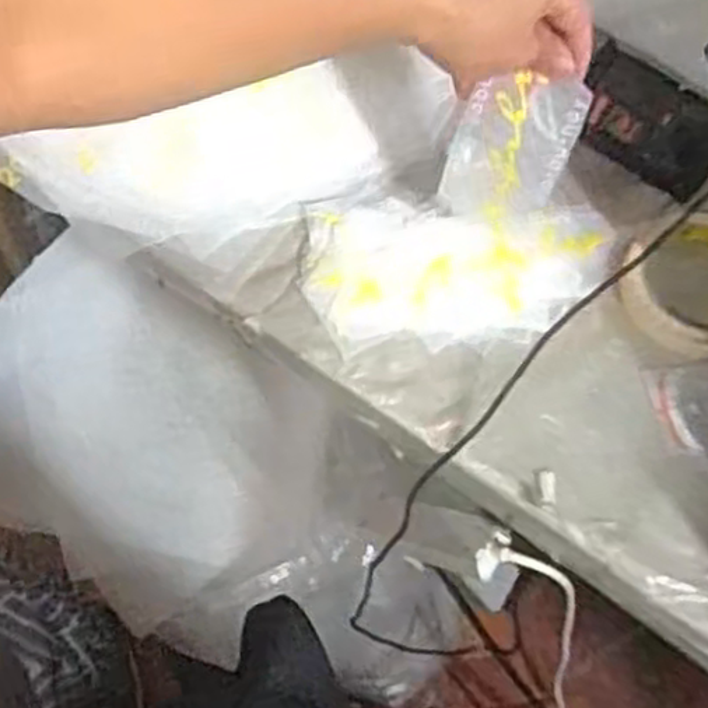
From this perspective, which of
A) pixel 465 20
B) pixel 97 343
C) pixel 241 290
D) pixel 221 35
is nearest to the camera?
pixel 221 35

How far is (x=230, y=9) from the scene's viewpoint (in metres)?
0.373

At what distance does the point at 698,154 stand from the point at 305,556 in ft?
1.474

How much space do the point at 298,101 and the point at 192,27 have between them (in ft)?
1.062

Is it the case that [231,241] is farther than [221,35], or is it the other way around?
[231,241]

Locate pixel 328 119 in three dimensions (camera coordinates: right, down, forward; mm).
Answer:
(-19, -169, 682)

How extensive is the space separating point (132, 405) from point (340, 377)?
0.374m

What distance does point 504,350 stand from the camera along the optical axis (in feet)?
2.073

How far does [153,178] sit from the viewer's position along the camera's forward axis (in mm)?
649

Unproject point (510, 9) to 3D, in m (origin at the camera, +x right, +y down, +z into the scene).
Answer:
(0.076, -0.170, 0.472)

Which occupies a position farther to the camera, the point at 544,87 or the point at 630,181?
the point at 630,181

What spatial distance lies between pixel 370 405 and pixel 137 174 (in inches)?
8.97

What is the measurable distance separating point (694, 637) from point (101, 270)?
603 millimetres

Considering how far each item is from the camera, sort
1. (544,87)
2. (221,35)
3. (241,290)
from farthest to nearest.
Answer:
(241,290), (544,87), (221,35)

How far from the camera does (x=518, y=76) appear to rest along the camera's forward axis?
54.9 centimetres

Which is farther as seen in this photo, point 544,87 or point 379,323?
point 379,323

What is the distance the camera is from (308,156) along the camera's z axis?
67.0 centimetres

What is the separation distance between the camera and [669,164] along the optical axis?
2.334 feet

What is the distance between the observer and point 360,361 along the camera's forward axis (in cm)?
61.2

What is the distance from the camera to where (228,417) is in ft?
3.121

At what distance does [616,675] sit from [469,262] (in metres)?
0.878

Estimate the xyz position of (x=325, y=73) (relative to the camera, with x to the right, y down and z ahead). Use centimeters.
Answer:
(-2.1, -20.5, 68.7)

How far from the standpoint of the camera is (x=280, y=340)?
2.032 feet
